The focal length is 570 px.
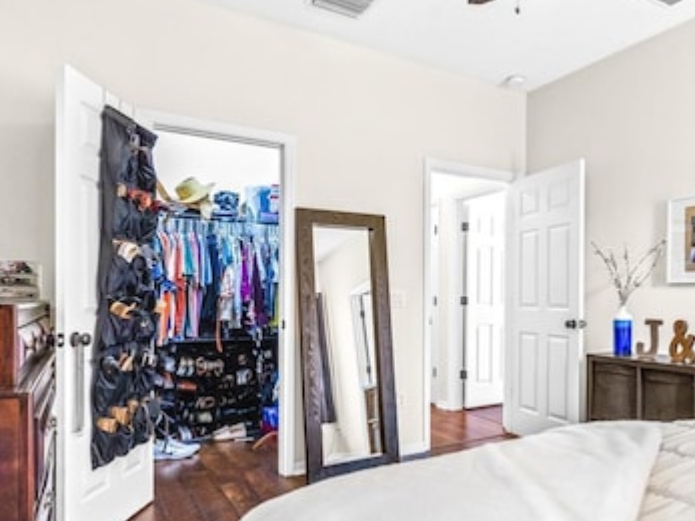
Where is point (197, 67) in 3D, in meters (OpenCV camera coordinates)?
(-0.82, -1.08, 3.61)

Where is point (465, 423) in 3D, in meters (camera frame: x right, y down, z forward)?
(1.05, 1.45, 4.85)

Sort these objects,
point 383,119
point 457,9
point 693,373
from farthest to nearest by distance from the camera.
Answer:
point 383,119 → point 457,9 → point 693,373

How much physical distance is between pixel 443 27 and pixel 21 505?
3.27 meters

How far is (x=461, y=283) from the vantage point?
5642 millimetres

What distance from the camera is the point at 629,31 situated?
347cm

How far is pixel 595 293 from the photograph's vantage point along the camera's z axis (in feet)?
12.6

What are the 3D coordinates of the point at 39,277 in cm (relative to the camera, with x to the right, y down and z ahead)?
(-137, 10, 290)

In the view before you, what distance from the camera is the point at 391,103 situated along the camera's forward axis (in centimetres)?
413

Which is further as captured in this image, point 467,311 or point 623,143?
point 467,311

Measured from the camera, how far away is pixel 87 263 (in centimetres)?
284

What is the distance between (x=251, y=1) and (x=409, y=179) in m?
1.44

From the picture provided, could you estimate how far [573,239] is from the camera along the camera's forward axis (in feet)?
12.4

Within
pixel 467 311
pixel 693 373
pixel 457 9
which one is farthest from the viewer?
pixel 467 311

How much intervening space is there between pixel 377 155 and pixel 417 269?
84cm

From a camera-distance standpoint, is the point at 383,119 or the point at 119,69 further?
the point at 383,119

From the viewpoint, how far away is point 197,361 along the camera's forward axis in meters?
4.64

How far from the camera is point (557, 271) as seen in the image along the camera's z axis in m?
3.94

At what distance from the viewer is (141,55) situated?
3489 mm

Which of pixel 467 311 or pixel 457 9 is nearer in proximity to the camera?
pixel 457 9

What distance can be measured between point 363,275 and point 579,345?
1.56 metres

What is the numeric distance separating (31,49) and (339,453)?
106 inches

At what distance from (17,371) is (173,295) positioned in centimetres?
296
